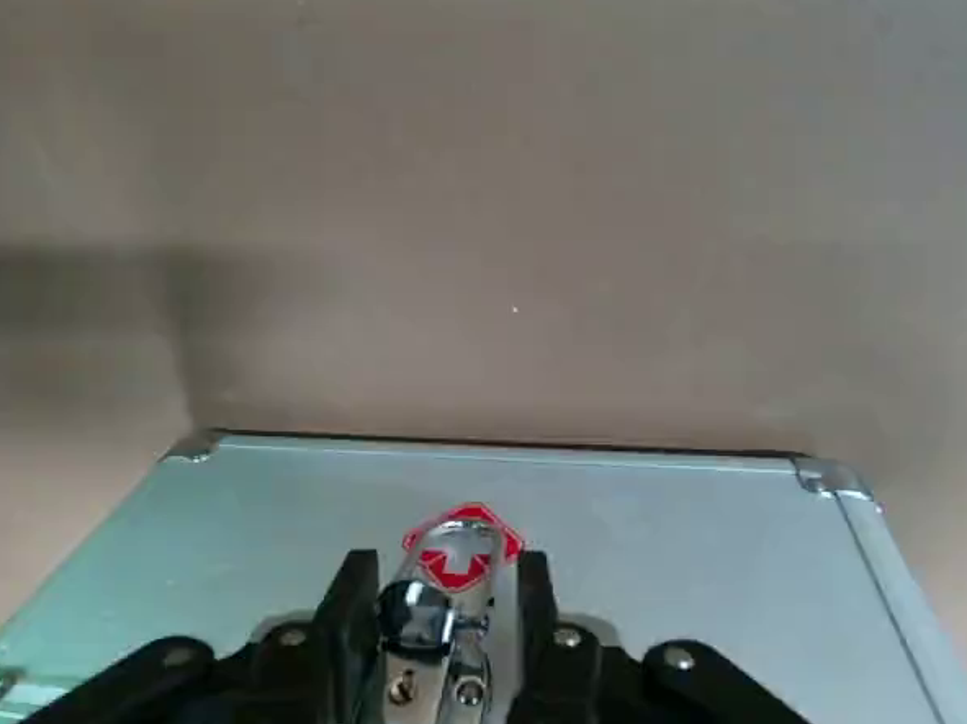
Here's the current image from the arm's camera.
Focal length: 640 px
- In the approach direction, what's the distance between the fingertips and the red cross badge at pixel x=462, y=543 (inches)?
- The red cross badge at pixel x=462, y=543 is 0.5in ahead.
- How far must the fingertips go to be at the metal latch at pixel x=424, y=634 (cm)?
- Distance is 2.5cm.
